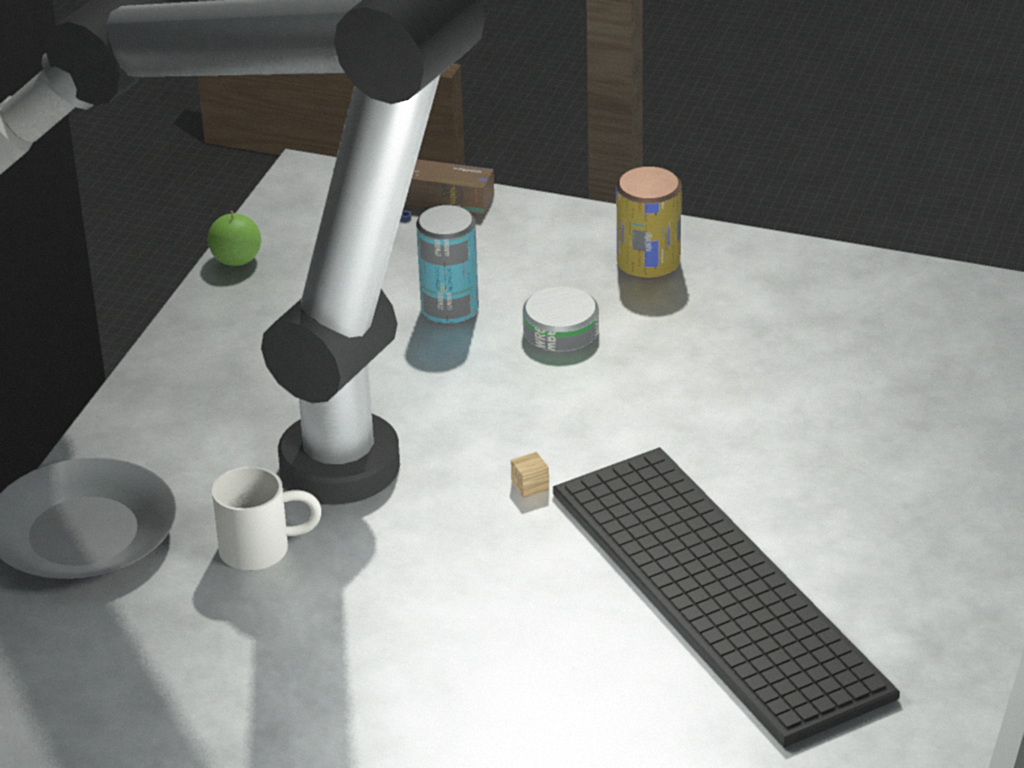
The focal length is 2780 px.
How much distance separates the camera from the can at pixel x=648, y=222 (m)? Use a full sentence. The z-distance from the camera to the can at pixel x=648, y=222 is 3.13 m.
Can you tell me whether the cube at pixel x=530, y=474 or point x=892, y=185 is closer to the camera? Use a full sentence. Between the cube at pixel x=530, y=474 and point x=892, y=185, the one that comes first in depth is the cube at pixel x=530, y=474.
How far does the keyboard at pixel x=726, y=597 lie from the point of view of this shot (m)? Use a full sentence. The z-distance from the camera to the keyboard at pixel x=726, y=597 is 2.71 m.
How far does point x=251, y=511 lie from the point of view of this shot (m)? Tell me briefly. The camera is separated from point x=251, y=511 by 2.74 m.
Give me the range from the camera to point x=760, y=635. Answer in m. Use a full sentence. By my estimate, point x=760, y=635 is 2.66 m from the camera.
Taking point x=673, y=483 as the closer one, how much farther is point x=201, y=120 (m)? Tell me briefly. The extra depth of point x=201, y=120 over point x=673, y=483 is 2.47 m.
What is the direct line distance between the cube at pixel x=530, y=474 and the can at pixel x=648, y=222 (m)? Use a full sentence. A string stretched from the cube at pixel x=530, y=474 to the can at pixel x=648, y=222 would measure 0.41 m.
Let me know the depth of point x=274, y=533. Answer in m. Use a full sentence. Relative to the camera, point x=274, y=533 sits at a depth of 2.77 m.
